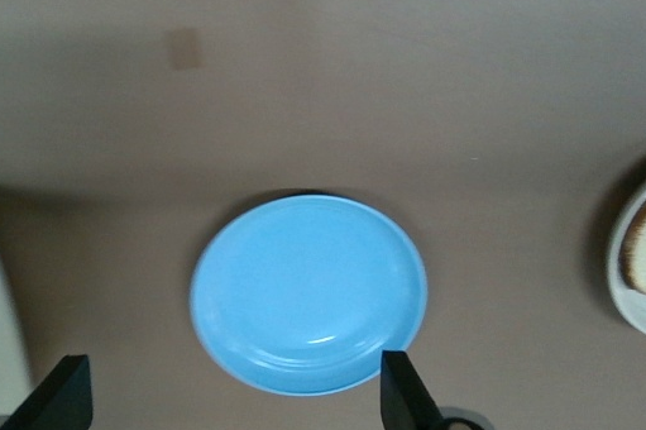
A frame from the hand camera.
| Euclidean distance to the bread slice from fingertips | 42.1 cm. |
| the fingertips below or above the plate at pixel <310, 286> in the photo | Below. |
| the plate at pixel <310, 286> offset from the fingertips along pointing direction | 26.3 cm. |
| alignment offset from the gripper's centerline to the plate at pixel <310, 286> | Right: 4.5 cm, down: 5.6 cm. |
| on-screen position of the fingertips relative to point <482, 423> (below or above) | Above. |
